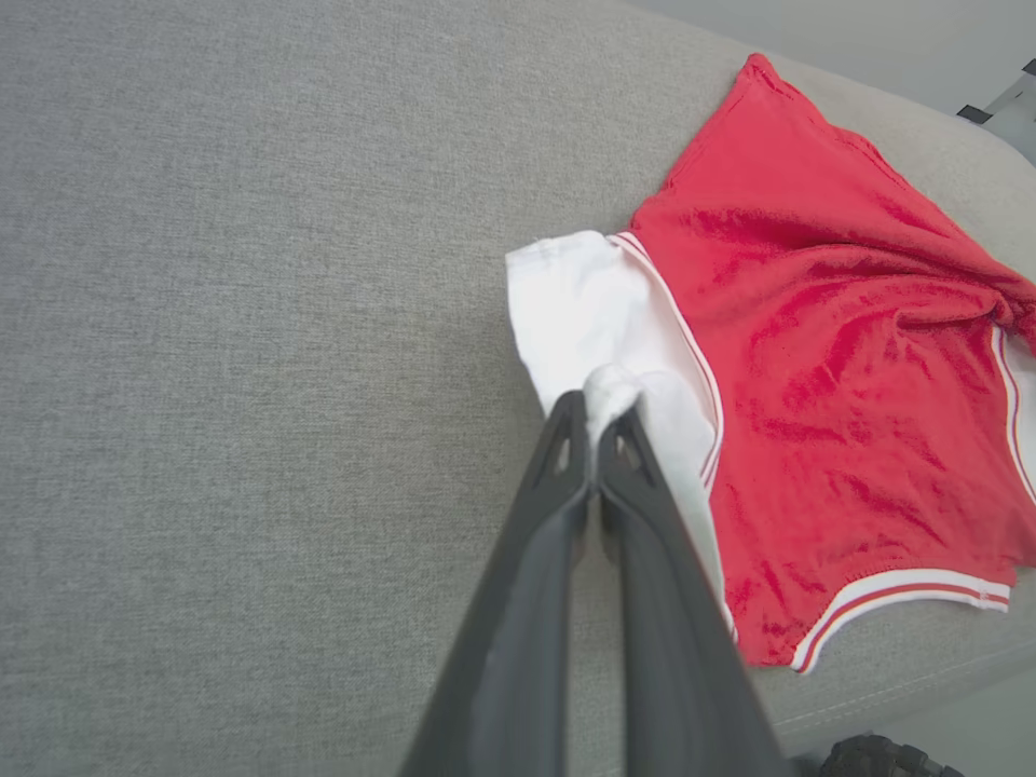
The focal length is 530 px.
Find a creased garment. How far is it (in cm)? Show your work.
Location: (833, 357)
Edge pixels: (672, 169), (1013, 585)
Size in the image = sqrt((1013 - 672)**2 + (585 - 169)**2) = 538 px
True size ~ 30.2 cm
Depth = focal length * true size / size in the image = 530 * 30.2 / 538 = 29.8 cm
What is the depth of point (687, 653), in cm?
5.8
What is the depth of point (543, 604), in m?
0.063
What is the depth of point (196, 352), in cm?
18.5
